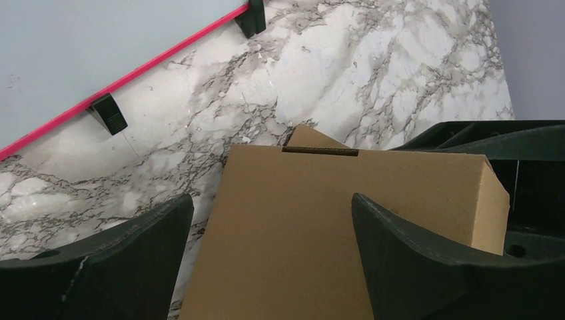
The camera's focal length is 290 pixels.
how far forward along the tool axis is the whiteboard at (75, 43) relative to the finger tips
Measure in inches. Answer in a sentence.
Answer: For the fingertips to be even with the whiteboard, the arm must advance 2.9 inches.
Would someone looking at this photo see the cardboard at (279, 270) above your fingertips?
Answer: No.
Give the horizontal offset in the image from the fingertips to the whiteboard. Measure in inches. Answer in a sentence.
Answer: The left/right displacement of the whiteboard relative to the tool tip is 4.3 inches left.
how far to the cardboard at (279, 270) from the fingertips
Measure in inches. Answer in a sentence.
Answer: The separation between the fingertips and the cardboard at (279, 270) measures 1.9 inches.
